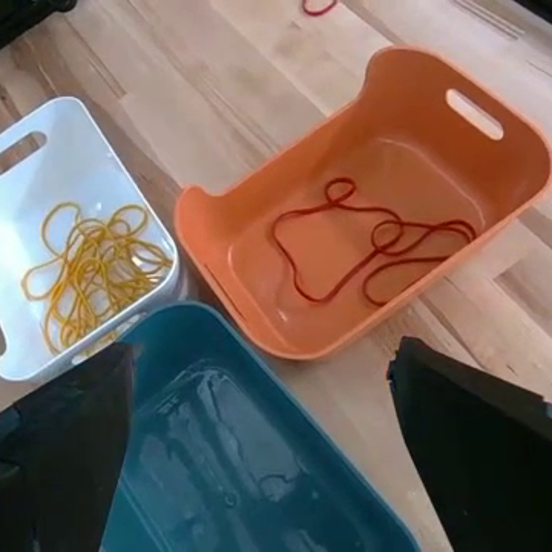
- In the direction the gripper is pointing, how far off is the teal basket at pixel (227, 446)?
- 17.8 centimetres
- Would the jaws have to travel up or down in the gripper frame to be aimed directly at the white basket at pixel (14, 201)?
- down
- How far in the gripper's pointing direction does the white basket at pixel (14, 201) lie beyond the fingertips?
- 33.4 centimetres
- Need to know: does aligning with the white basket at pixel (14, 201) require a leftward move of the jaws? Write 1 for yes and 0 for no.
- 1
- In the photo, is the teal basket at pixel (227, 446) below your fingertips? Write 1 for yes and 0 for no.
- 1
